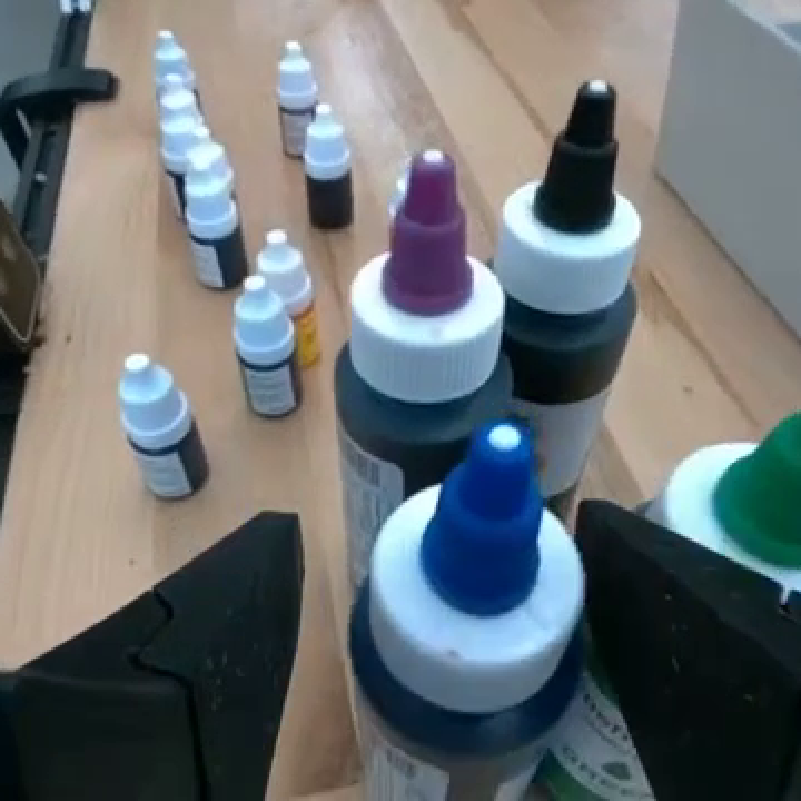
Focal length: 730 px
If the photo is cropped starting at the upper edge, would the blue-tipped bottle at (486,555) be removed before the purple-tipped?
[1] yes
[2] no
2

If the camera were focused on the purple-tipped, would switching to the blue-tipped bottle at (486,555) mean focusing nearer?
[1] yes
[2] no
1

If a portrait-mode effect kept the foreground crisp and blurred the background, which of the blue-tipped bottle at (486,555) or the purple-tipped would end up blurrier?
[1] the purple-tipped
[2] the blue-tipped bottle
1

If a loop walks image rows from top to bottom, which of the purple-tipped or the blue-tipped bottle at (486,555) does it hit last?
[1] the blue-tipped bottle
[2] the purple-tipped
1

